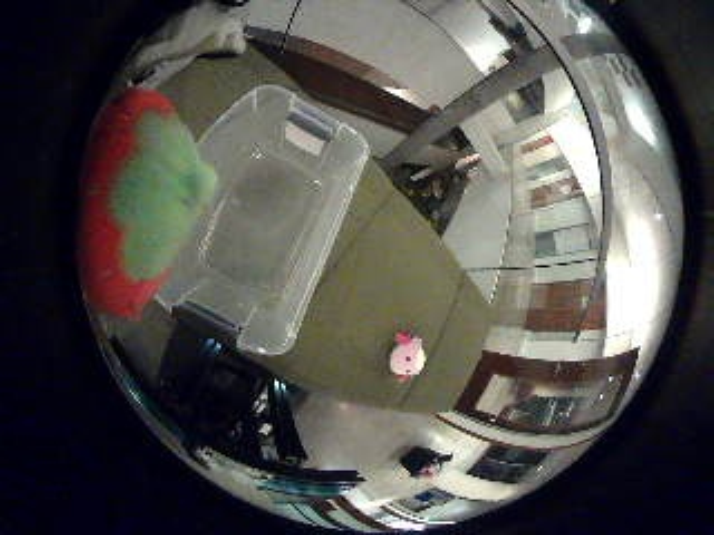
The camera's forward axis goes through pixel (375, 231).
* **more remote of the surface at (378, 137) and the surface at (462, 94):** the surface at (378, 137)
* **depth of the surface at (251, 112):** 0.9 ft
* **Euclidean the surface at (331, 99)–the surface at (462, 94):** 11.0 ft
